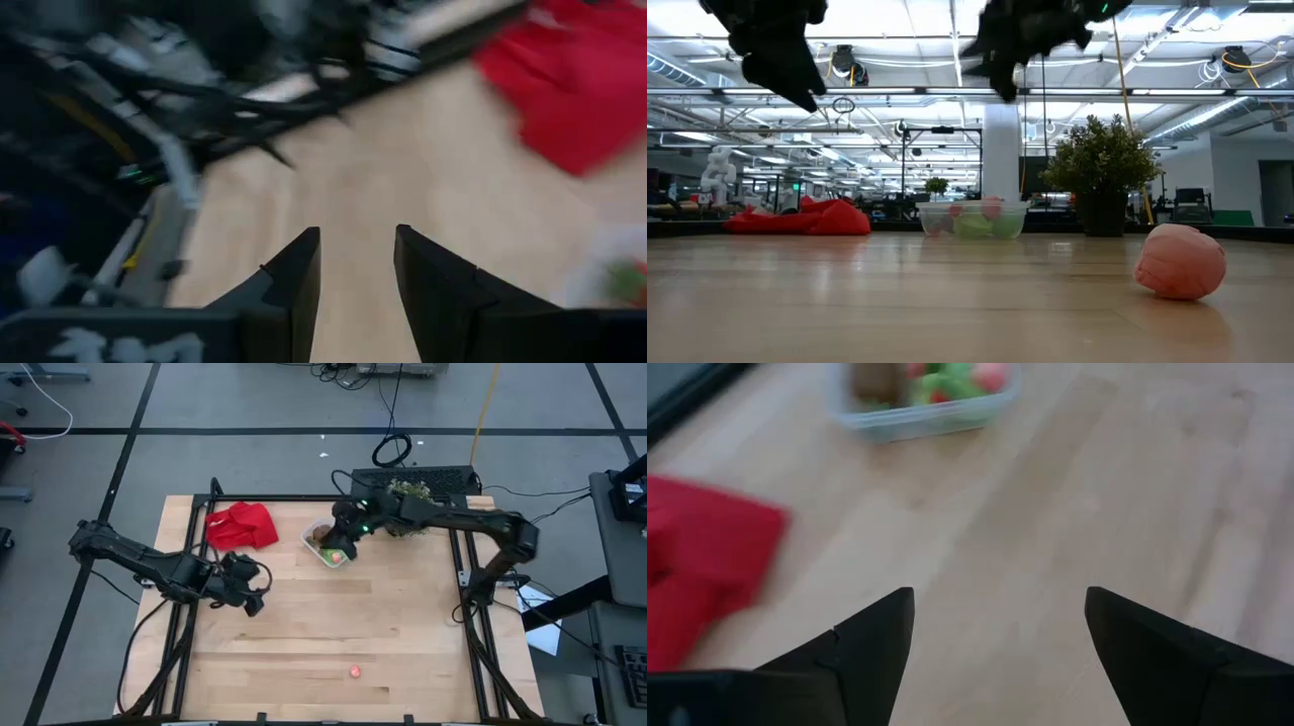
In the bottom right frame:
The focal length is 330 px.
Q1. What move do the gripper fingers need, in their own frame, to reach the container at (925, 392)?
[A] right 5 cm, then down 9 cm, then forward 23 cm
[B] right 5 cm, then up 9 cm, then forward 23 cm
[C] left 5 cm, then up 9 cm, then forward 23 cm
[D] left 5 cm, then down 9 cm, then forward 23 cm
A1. C

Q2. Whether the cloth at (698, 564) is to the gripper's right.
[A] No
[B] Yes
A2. A

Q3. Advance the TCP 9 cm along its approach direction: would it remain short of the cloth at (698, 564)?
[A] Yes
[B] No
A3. A

